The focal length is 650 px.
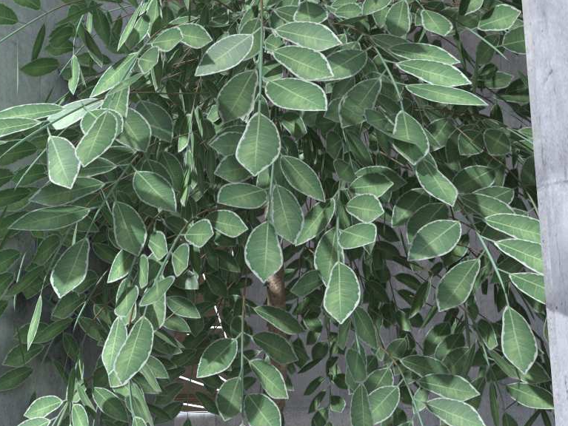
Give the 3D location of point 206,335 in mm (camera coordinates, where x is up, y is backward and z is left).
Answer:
(-233, -1230, 148)

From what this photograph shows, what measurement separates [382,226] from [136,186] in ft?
2.33

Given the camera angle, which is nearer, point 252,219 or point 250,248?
point 250,248

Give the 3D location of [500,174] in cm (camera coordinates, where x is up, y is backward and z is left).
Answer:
(5, -81, -27)

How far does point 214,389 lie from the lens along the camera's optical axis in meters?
1.23

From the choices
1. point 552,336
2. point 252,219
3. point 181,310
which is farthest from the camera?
point 252,219

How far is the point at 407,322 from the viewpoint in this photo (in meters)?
1.14

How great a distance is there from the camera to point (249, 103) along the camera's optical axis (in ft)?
2.23

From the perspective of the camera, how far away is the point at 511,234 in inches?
25.4

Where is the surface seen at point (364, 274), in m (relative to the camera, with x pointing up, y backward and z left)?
(-0.12, -1.29, -0.16)

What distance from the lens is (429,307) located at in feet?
13.1

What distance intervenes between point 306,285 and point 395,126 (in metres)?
0.18

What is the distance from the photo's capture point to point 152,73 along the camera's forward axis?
82 centimetres

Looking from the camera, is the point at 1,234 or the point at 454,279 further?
the point at 1,234

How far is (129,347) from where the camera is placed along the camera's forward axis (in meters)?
0.58

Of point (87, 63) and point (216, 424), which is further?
point (216, 424)

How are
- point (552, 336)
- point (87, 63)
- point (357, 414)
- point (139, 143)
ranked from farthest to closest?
point (87, 63) → point (139, 143) → point (357, 414) → point (552, 336)

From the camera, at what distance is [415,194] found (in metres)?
0.73

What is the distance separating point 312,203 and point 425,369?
3814 millimetres

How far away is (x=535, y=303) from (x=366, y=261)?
46cm

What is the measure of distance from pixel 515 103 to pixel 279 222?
589mm

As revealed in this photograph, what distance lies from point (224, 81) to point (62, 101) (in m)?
0.27

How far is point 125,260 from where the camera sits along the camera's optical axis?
750mm
